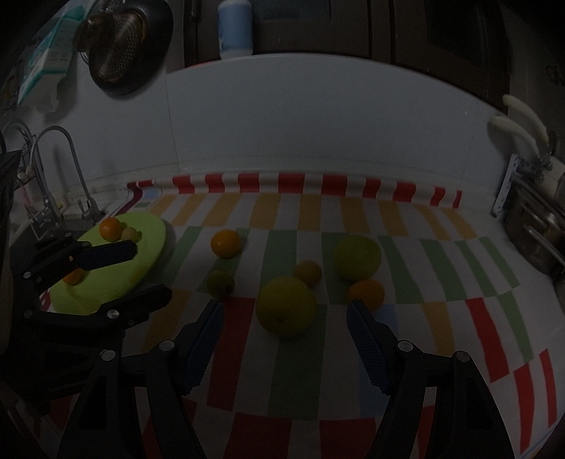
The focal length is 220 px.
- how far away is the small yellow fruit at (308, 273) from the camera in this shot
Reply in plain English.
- 0.211 m.
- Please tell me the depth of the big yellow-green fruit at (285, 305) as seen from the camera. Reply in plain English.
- Estimated at 0.158 m.
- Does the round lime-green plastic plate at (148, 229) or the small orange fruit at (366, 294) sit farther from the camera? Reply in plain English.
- The round lime-green plastic plate is farther.
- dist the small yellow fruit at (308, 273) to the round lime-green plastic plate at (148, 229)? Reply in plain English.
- They're about 0.247 m apart.
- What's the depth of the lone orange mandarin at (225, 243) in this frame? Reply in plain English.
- Looks like 0.242 m.
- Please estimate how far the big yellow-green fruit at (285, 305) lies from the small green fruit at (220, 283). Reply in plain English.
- About 0.076 m apart.
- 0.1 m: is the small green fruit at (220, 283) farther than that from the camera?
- Yes
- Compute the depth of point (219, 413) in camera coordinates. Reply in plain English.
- 0.121 m or so.
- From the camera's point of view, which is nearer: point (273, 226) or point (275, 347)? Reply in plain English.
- I'd say point (275, 347).
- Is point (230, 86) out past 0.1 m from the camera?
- Yes
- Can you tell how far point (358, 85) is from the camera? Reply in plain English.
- 0.268 m or so.
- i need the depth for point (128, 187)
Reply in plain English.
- Somewhere near 0.392 m.
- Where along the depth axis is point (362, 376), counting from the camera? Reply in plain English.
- Estimated at 0.145 m.
